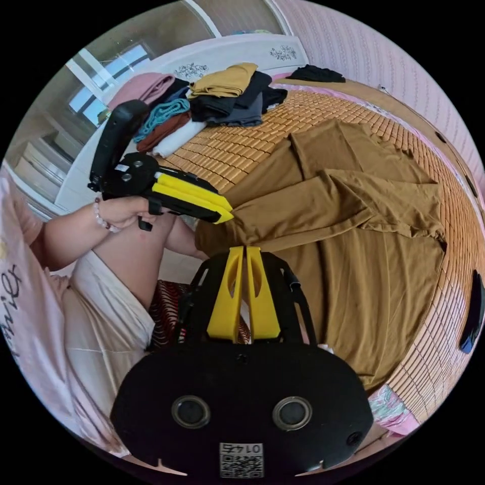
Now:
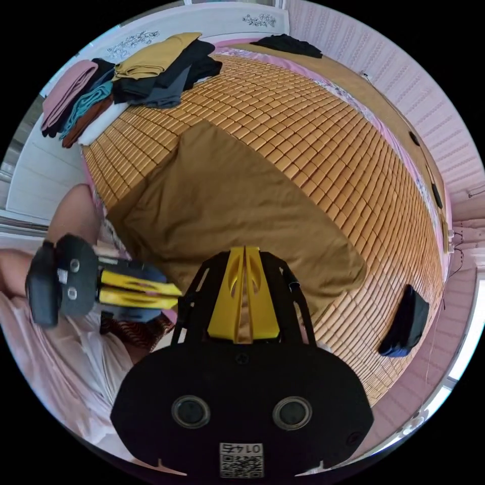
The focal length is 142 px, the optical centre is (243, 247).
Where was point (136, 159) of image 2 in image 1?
[234, 161]
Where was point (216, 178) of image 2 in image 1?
[333, 172]
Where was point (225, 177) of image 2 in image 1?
[340, 172]
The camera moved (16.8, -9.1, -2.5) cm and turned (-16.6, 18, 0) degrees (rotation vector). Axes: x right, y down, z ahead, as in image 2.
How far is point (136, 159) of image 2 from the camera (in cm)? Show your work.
Same point in image 1: (234, 161)
Lens distortion: too large to triangulate
Depth by eye: about 27.5 cm
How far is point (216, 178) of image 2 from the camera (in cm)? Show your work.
Same point in image 1: (333, 172)
Lens distortion: too large to triangulate
Depth by eye: about 25.8 cm
